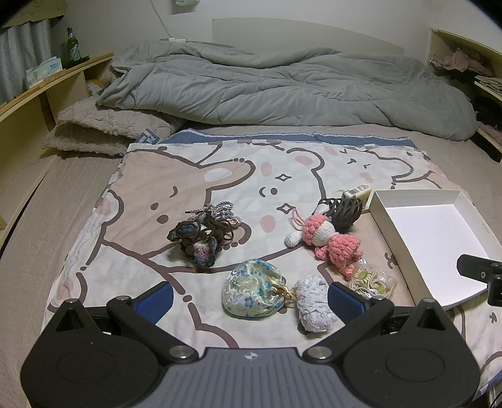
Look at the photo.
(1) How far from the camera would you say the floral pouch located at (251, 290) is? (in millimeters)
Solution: 313 mm.
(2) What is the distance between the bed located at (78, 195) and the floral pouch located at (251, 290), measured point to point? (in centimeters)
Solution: 53.5 cm.
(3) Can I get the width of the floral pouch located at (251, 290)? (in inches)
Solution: 3.5 in.
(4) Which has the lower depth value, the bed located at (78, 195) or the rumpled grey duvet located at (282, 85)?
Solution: The bed.
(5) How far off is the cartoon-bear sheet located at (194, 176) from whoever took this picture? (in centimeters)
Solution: 53.7 cm.
